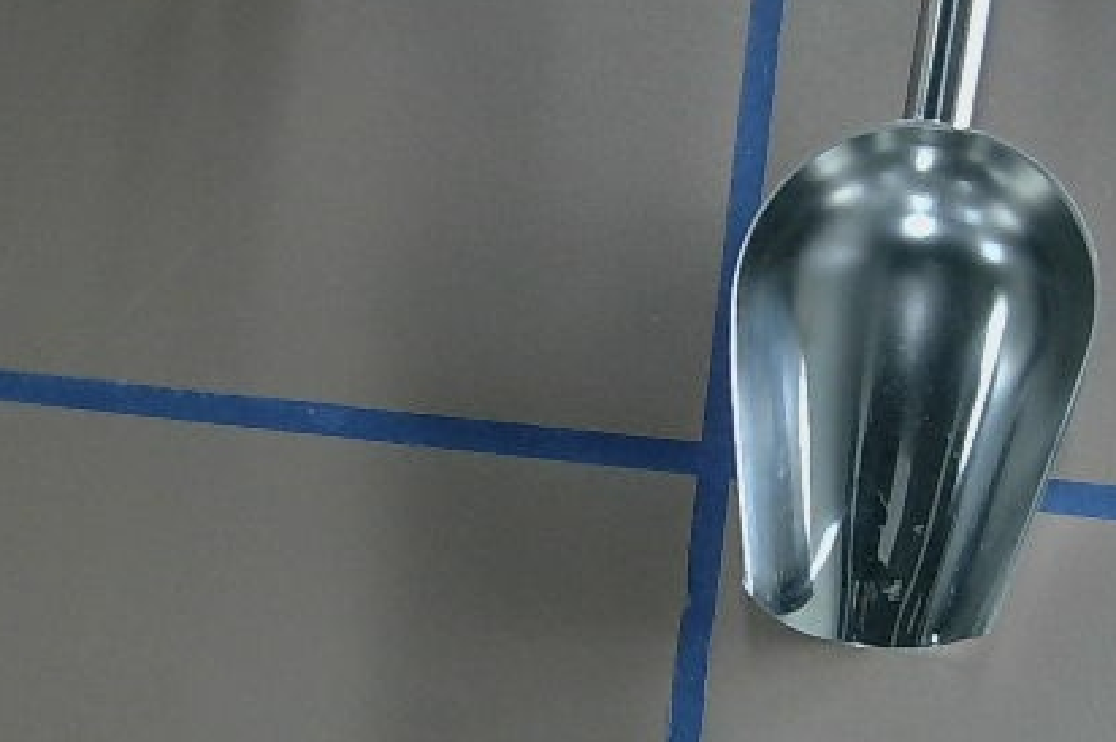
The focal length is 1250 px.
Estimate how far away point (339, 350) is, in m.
0.390
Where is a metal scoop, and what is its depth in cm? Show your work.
Pixel: (914, 299)
Edge pixels: (762, 208), (1074, 208)
Apparent size = 1074 - 762 = 312 px
True size ≈ 8.2 cm
Distance from the camera = focal length × true size / apparent size = 1250 × 8.2 / 312 = 32.9 cm
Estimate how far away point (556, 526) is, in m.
0.381
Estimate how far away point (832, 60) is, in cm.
38.4
